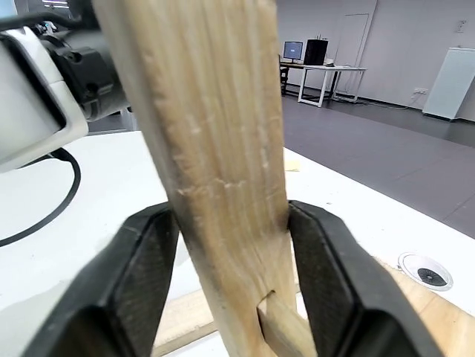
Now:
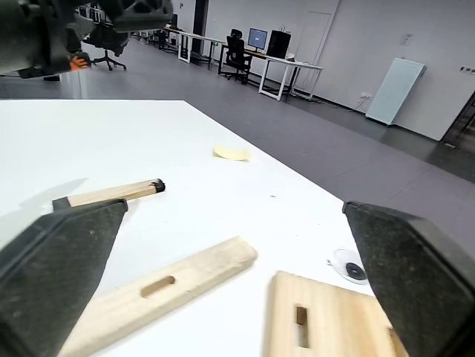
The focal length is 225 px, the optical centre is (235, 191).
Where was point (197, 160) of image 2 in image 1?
hidden
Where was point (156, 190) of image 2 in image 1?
hidden
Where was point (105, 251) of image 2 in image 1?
on the gripper
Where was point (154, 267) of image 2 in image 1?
hidden
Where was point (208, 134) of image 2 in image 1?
hidden
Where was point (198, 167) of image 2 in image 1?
hidden
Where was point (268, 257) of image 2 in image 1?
hidden
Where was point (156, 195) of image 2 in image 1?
hidden
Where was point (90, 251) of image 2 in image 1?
on the gripper
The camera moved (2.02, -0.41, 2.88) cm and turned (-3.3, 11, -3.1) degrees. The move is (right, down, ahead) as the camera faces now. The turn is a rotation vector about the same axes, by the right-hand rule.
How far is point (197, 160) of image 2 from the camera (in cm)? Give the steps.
Match in image 1: hidden, so can't triangulate
Estimated depth ≈ 45.6 cm
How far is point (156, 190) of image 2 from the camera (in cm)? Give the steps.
Match in image 1: hidden, so can't triangulate
Estimated depth ≈ 34.2 cm
